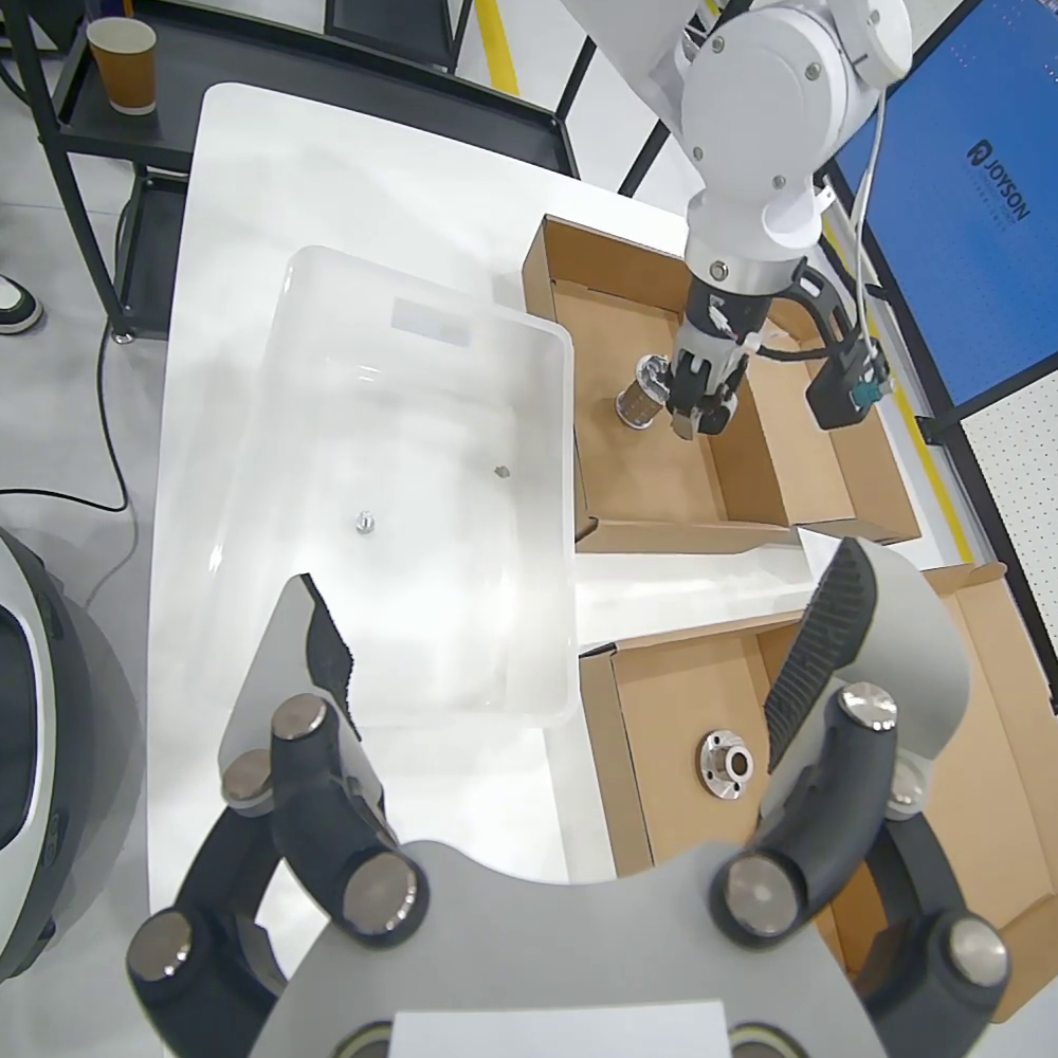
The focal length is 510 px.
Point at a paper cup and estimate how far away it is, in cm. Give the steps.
Location: (122, 44)
Endpoints: (97, 66), (154, 66)
Size in the image = 154 - 97 = 57 px
Actual size ~ 6.8 cm
Depth = focal length * actual size / size in the image = 510 * 6.8 / 57 = 60.8 cm
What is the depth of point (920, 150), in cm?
213.2
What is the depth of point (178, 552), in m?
0.31
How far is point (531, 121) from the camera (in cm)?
96.3
